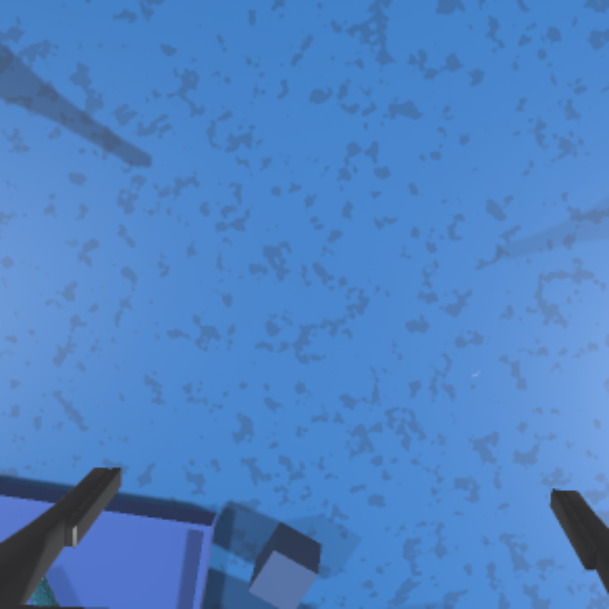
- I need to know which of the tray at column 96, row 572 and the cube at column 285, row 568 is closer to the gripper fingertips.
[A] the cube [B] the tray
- A
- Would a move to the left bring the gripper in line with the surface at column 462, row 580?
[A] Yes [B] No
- B
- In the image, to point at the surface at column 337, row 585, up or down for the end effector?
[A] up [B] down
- B
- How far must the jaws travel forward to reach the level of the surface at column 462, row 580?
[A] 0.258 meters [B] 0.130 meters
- B
